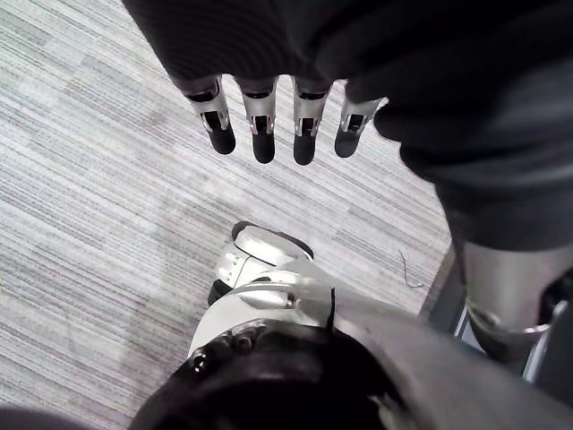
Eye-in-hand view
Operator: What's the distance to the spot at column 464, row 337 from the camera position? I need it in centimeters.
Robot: 53.2 centimeters
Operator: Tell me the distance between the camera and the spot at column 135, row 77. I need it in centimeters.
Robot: 61.3 centimeters
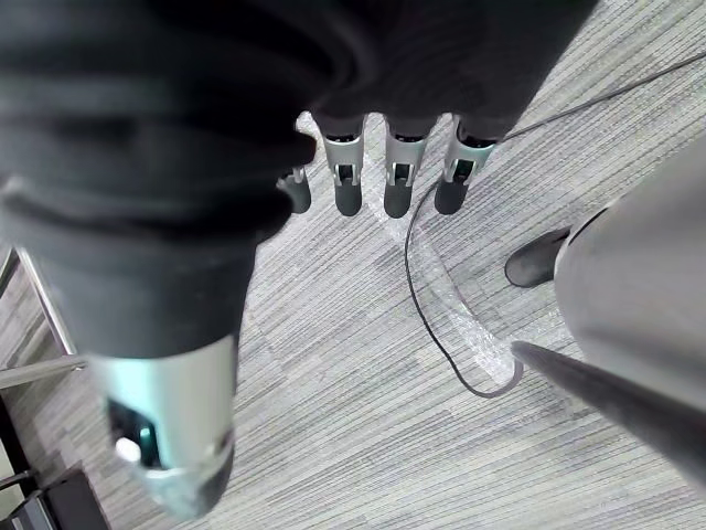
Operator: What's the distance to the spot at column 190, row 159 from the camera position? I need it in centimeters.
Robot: 4.7 centimeters
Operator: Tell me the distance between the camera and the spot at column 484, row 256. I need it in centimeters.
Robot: 59.8 centimeters
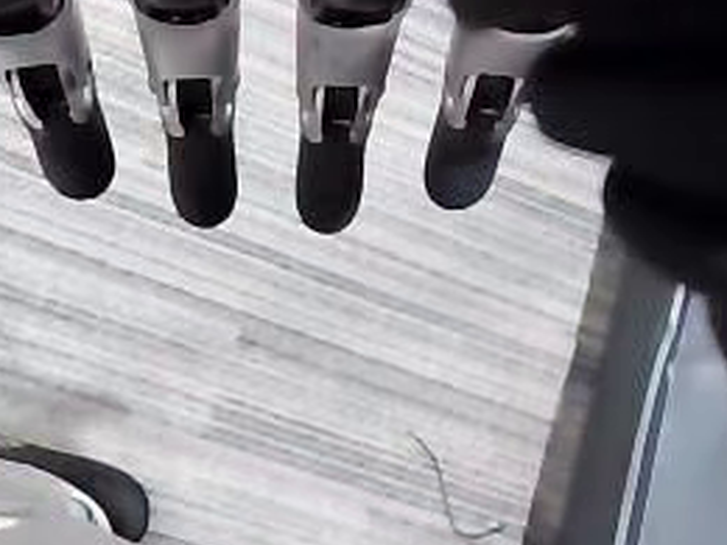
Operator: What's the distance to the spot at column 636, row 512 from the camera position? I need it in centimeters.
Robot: 56.8 centimeters
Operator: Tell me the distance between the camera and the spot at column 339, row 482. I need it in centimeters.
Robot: 64.7 centimeters
